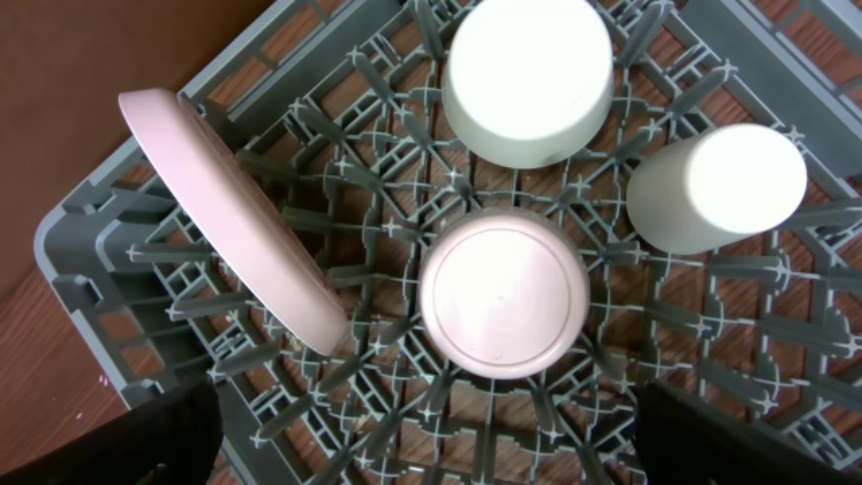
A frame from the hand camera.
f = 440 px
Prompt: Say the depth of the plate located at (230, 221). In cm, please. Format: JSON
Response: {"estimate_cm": 18.4}

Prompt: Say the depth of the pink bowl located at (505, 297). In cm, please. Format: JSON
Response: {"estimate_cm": 26.2}

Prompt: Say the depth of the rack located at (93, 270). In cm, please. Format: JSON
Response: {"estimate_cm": 33.8}

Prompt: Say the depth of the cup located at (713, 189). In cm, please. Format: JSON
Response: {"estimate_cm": 22.5}

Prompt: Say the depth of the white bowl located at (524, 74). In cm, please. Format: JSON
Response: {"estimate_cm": 26.5}

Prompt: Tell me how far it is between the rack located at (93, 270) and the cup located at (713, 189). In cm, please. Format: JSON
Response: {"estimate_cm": 42.7}

